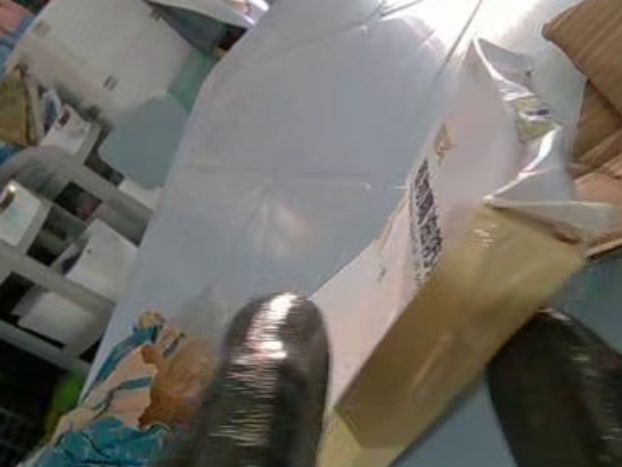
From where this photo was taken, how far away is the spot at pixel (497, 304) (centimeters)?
8.7 centimeters

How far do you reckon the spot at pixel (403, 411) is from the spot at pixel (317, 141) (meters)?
0.247 meters

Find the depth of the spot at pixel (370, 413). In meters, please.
0.101 meters

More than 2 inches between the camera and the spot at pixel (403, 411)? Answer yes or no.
Yes

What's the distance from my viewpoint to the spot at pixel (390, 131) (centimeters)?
27.1 centimeters

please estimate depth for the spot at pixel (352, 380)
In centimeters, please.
10.4 centimeters

